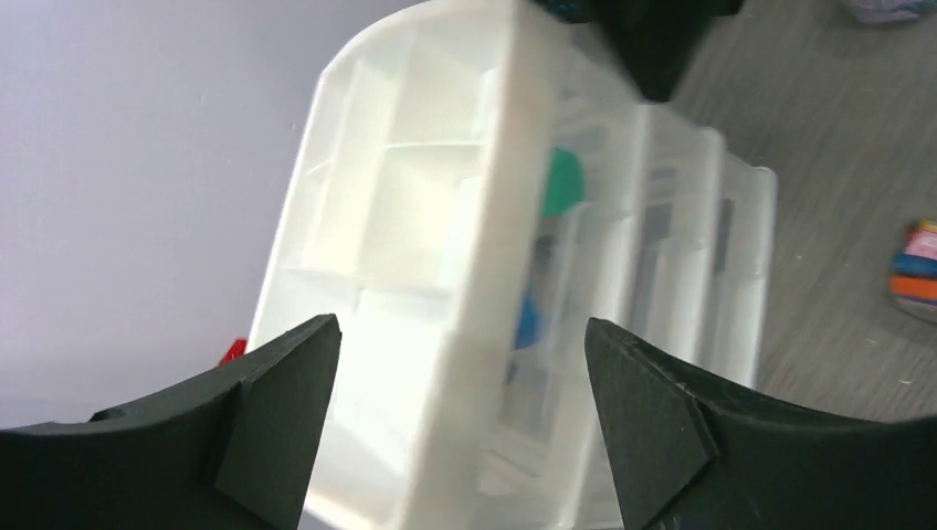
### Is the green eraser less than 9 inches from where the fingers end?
yes

